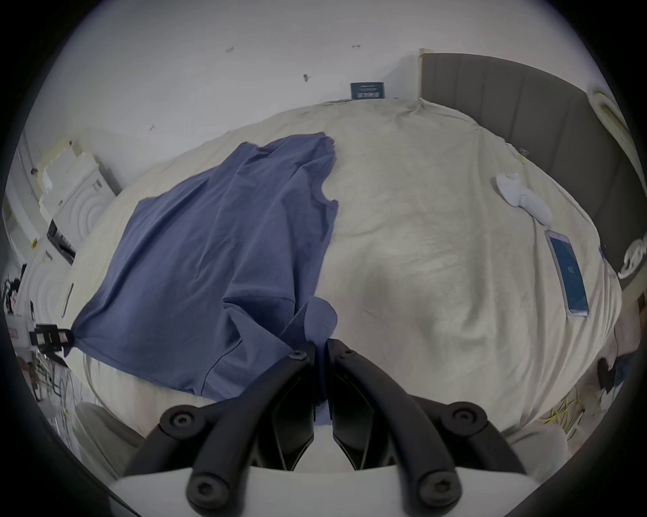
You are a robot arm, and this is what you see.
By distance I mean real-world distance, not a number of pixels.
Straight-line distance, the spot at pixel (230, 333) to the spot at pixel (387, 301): 16 cm.
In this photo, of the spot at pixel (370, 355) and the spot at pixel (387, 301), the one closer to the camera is the spot at pixel (370, 355).
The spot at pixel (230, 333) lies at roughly 17 cm from the camera.
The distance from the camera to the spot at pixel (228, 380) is 14 cm.
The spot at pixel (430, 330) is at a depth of 15 cm.
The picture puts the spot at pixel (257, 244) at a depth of 20 cm.
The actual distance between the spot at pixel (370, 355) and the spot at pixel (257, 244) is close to 16 cm.
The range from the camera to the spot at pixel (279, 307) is 17 cm.
